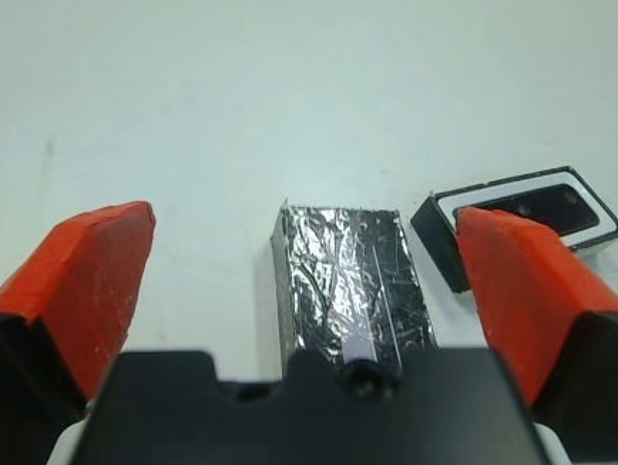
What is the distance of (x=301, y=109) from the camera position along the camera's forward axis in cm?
26.1

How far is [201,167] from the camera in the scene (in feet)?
0.710

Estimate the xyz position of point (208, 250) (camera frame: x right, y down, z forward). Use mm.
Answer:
(-45, 8, 190)

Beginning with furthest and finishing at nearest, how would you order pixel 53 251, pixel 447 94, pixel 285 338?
1. pixel 447 94
2. pixel 285 338
3. pixel 53 251

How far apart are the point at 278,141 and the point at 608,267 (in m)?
0.203

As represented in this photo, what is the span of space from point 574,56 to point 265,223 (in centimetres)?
34.0

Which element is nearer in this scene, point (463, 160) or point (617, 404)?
point (617, 404)

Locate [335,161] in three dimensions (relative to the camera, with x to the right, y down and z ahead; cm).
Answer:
(1.5, -3.9, 24.2)

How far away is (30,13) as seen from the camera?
25.2cm

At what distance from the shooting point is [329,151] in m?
0.246

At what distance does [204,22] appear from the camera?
0.286 meters

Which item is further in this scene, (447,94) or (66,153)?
(447,94)

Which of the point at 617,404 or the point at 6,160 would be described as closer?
the point at 617,404

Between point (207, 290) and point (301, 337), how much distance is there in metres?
0.051

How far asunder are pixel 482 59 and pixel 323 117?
16.2 centimetres

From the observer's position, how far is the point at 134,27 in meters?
0.266

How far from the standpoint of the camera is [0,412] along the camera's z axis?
0.067m

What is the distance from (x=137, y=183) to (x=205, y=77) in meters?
0.089

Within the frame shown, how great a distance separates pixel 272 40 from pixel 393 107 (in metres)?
0.092

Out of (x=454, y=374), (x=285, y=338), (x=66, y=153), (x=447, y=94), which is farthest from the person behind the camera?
(x=447, y=94)

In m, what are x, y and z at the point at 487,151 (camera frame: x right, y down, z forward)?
(0.116, -0.052, 0.281)

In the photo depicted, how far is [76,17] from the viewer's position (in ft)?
0.848

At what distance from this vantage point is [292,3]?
323mm
